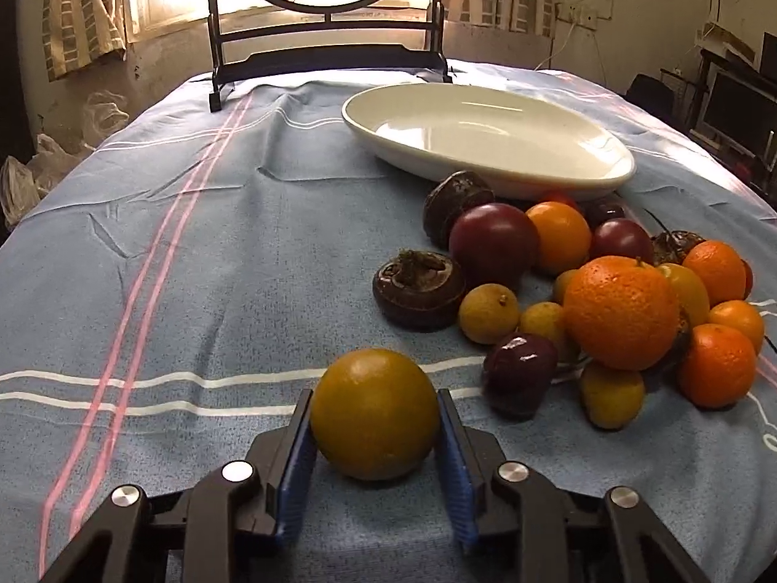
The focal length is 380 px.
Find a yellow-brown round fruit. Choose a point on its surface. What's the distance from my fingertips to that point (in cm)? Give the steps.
Where the fingertips would meet: pixel (373, 406), depth ≈ 13.1 cm
Yellow-brown round fruit: pixel (374, 414), depth ≈ 9.1 cm
Forward = object depth − fingertip depth = 9.1 − 13.1 = -4.0 cm
Right of the fingertips ≈ 0.0 cm
Down from the fingertips ≈ -0.8 cm
Distance = √(forward² + right² + down²) = √((-4.0)² + 0.0² + (-0.8)²) = 4.1 cm
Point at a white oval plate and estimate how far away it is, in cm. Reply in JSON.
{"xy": [490, 134], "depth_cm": 32.4}
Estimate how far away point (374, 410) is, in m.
0.09
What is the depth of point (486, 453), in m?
0.09
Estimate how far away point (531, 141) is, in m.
0.32
